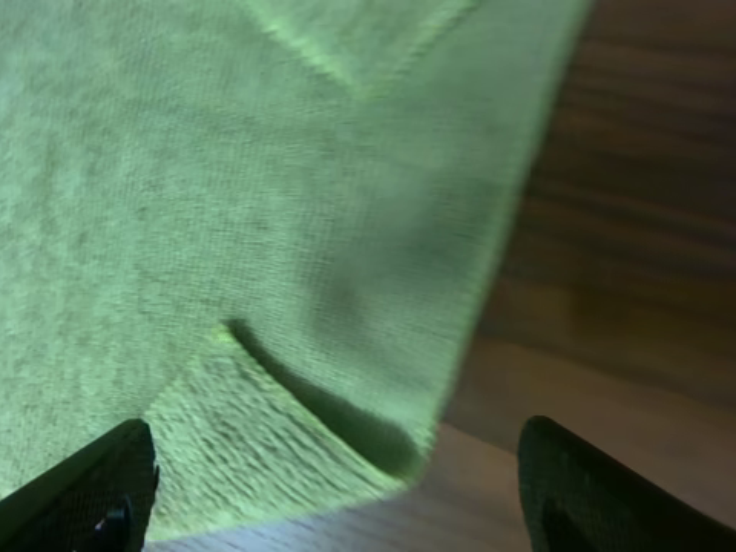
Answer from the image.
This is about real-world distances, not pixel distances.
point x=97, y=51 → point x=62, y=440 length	124 millimeters
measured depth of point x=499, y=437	132 millimeters
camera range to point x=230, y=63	129 millimeters
